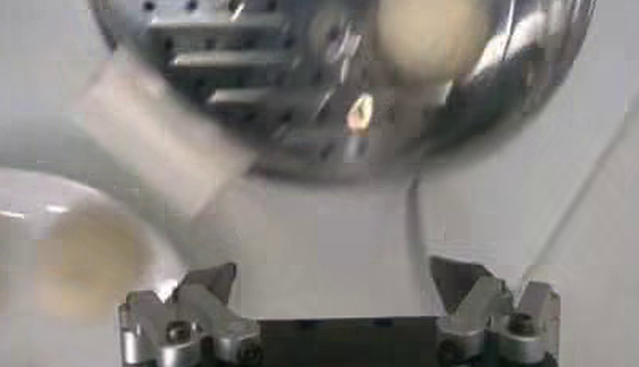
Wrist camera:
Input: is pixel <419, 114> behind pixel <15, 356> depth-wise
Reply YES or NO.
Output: NO
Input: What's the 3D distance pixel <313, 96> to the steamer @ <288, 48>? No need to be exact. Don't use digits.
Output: thirty-four millimetres
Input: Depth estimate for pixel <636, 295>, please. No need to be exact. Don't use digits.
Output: five hundred ninety-seven millimetres
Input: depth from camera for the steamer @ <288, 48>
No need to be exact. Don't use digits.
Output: three hundred twenty-seven millimetres
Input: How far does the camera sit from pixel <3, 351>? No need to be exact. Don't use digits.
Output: four hundred seventeen millimetres
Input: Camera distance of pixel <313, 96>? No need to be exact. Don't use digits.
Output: three hundred thirty-three millimetres
